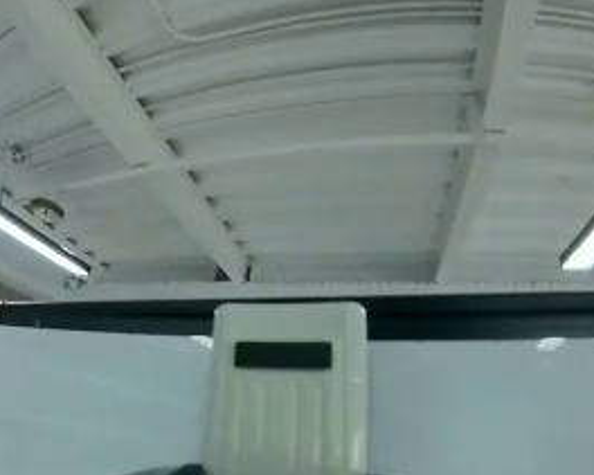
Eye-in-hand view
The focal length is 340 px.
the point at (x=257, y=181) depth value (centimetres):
197.4
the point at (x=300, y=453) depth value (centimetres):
8.7
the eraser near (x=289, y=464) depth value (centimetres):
8.5
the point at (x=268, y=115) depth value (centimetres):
156.4
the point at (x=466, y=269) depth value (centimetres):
235.8
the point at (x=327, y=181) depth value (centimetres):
191.2
